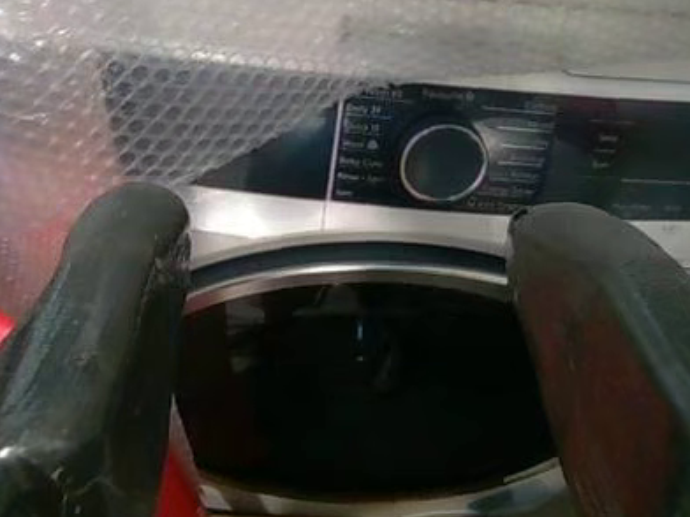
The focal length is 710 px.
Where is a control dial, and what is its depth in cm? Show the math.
Location: (444, 162)
Opposite edges: (400, 164), (486, 164)
Apparent size = 486 - 400 = 86 px
Physical size ~ 4.9 cm
Distance = focal length * physical size / apparent size = 710 * 4.9 / 86 = 40.5 cm
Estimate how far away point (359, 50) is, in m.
0.351
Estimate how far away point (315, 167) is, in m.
0.410
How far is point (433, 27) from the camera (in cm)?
33.8
